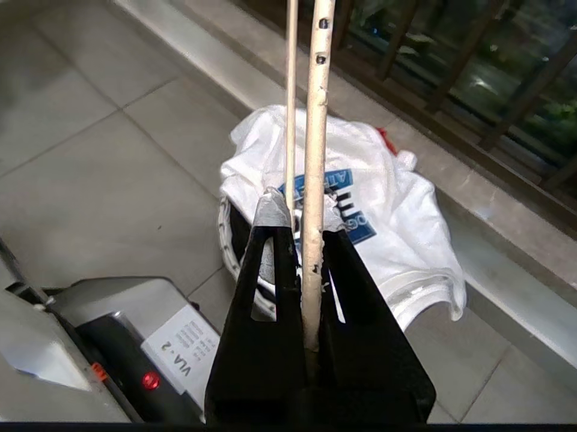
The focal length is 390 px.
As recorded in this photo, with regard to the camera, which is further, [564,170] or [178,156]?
[178,156]

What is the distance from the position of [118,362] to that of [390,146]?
587 millimetres

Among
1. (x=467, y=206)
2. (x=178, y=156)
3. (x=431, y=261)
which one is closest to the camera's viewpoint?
(x=431, y=261)

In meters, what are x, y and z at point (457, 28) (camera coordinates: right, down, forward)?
(0.301, -0.336, 0.718)

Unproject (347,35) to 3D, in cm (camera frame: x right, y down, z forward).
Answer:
(12.8, -39.8, 86.8)

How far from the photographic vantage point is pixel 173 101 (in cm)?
119.7

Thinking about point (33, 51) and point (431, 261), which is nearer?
point (431, 261)

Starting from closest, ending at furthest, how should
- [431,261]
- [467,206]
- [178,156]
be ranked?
[431,261] → [467,206] → [178,156]

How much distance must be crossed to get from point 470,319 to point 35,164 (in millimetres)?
1199

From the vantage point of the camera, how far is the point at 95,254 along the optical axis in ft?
3.054

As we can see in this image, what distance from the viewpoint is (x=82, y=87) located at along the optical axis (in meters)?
1.189

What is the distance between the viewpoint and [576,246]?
0.742 metres

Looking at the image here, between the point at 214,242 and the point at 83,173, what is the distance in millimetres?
425

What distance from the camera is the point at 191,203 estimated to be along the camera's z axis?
3.372 ft

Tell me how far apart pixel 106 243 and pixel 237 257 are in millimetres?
485

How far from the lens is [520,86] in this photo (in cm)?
71.3

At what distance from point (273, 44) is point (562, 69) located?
0.592 meters

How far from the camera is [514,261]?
0.760m

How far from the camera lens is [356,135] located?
0.679 metres

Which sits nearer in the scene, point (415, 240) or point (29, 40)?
point (415, 240)

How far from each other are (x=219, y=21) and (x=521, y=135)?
73.5 cm

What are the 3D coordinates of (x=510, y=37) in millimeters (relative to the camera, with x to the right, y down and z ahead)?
(366, -296, 670)

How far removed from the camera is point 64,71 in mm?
1213
